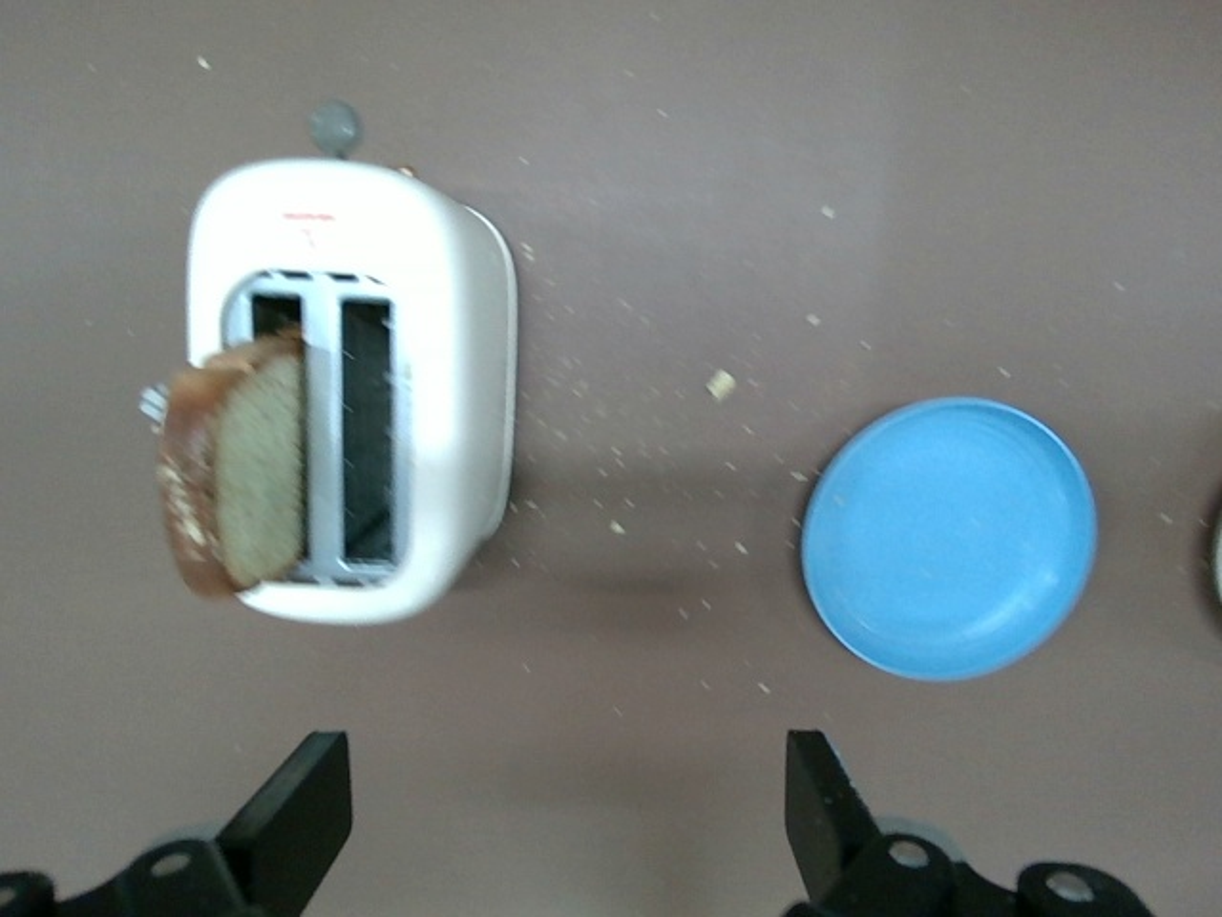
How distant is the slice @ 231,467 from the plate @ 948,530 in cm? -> 44.8cm
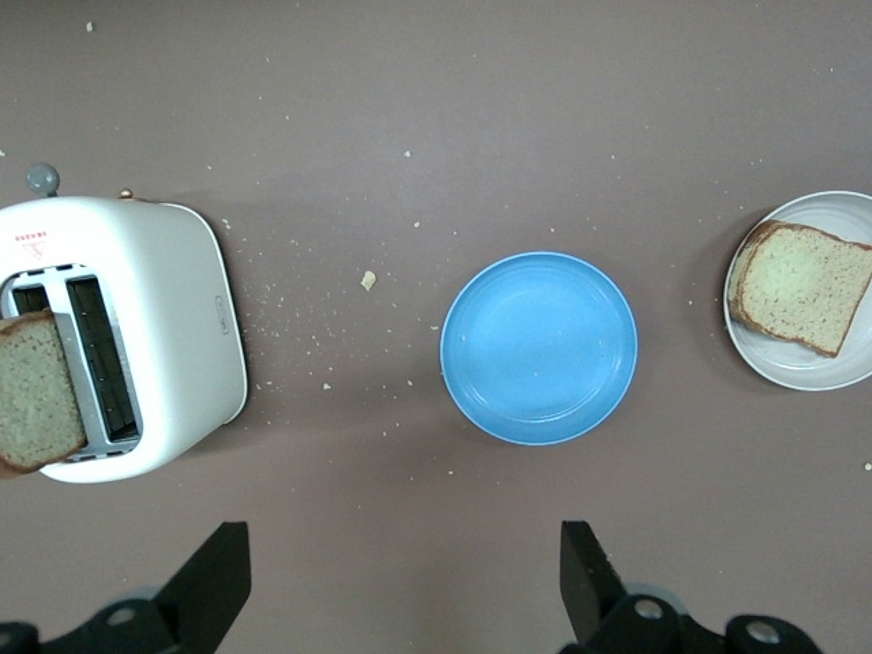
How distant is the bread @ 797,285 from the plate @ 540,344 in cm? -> 25.5cm
